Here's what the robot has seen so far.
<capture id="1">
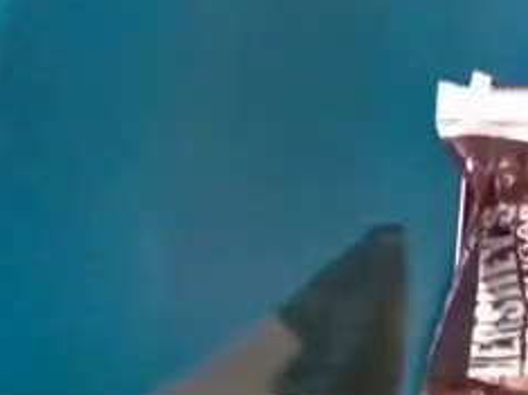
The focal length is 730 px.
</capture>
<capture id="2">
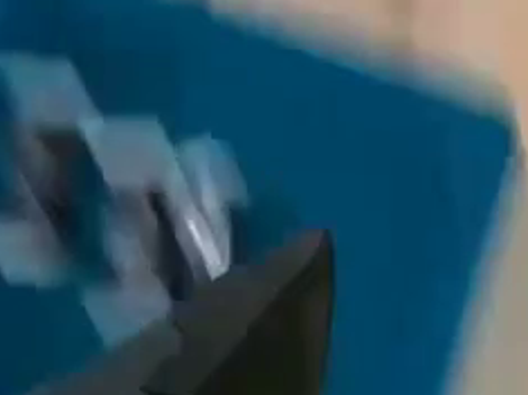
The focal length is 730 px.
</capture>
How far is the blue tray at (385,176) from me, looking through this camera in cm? 33.1
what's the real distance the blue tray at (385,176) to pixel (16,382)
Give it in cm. 17.1
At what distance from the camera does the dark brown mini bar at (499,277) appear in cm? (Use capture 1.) 11.7
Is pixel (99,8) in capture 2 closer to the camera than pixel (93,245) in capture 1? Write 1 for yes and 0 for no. 0
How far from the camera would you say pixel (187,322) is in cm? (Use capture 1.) 16.0
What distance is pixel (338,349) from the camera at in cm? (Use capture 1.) 6.9
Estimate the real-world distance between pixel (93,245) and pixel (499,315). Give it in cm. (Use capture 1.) 8.4
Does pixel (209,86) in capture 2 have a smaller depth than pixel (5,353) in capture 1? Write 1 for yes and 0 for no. 0
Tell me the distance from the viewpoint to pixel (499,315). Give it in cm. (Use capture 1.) 11.8
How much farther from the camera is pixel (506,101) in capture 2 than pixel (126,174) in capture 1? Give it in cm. 18.1
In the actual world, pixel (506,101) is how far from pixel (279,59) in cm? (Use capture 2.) 11.2
